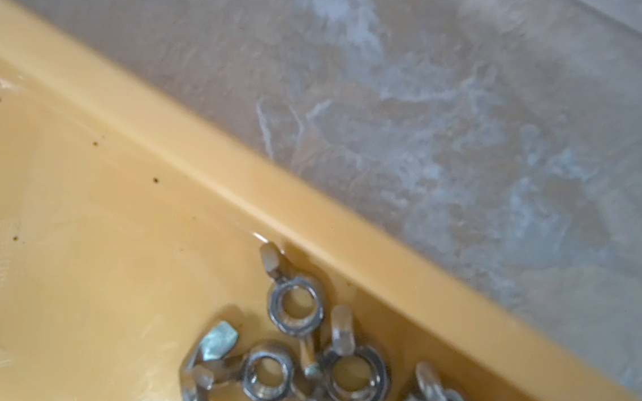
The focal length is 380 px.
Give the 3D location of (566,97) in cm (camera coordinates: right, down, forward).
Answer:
(6.3, -2.4, 10.4)

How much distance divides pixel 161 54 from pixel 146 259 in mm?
54

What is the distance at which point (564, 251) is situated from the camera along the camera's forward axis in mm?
103

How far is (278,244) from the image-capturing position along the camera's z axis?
0.343ft

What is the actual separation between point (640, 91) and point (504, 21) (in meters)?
0.038

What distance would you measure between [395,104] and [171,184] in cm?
6.5

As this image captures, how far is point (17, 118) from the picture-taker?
11.1 centimetres

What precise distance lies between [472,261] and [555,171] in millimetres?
30

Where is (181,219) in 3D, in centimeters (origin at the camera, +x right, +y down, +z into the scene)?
(-4.0, 0.5, 10.7)

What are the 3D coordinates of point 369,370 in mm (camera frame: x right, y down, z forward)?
(13, 42, 98)

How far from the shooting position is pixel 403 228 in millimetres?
106

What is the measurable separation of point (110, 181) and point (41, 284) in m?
0.037

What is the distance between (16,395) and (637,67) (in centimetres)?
19.6

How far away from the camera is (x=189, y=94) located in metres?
0.111

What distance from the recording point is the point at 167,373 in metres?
0.108

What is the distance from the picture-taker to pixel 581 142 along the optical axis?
10.4cm

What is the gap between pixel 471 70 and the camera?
106mm

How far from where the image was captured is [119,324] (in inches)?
4.28
